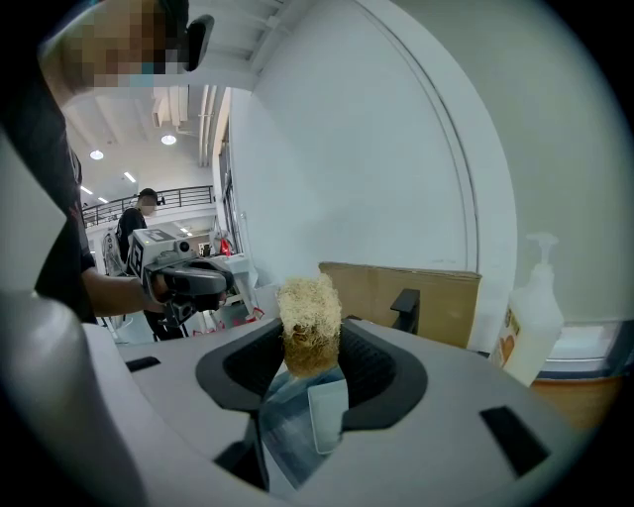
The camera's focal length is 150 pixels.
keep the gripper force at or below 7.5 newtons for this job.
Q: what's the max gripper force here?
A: 7.5 newtons
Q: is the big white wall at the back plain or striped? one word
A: plain
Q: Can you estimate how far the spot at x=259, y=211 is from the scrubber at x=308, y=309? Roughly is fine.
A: 138 cm
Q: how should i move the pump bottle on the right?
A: grip it around the body and keep it upright so nothing spills out.
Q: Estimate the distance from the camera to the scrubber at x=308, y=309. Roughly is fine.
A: 10 cm
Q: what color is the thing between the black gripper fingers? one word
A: tan
